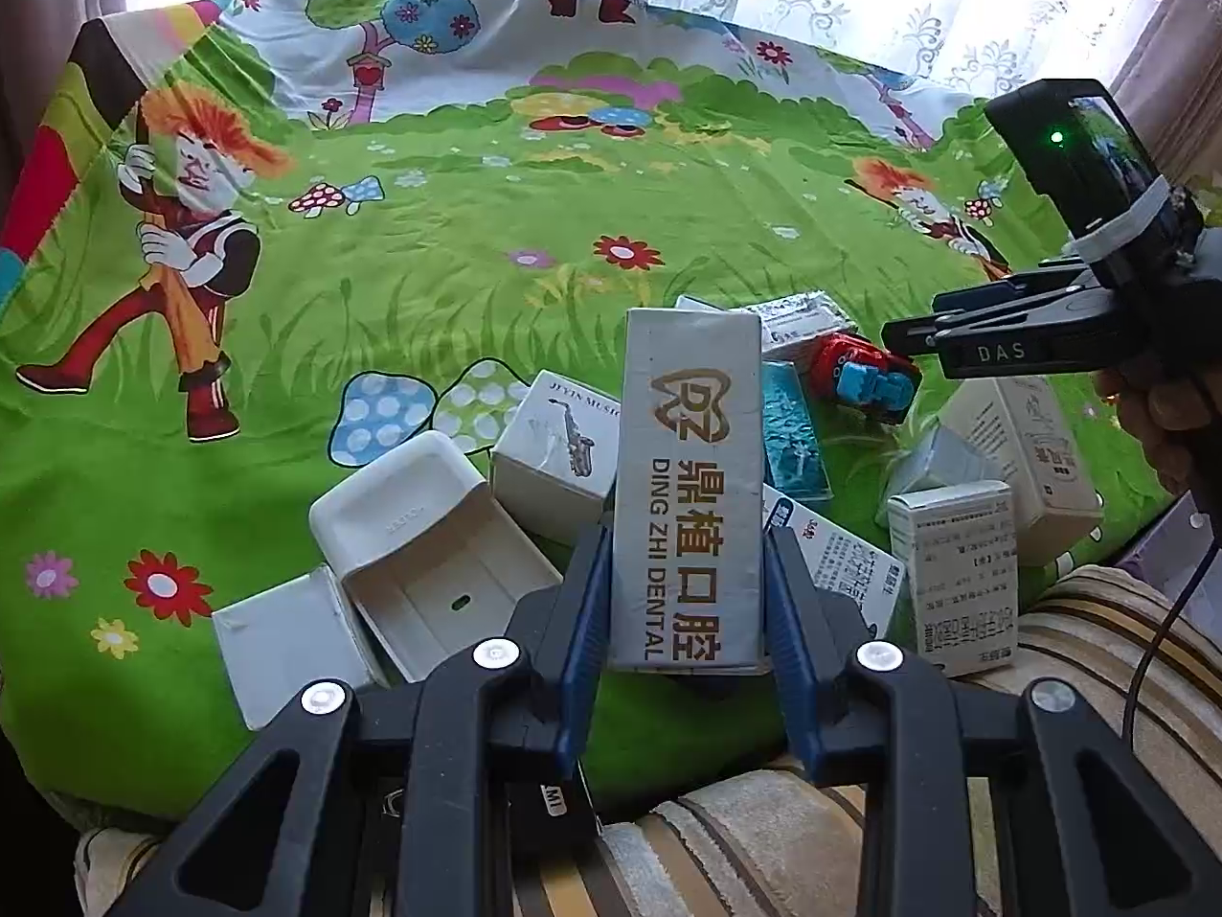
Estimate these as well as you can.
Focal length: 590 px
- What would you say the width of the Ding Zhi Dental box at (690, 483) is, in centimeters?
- about 2.9cm
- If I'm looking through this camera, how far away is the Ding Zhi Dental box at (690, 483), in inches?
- about 4.6in
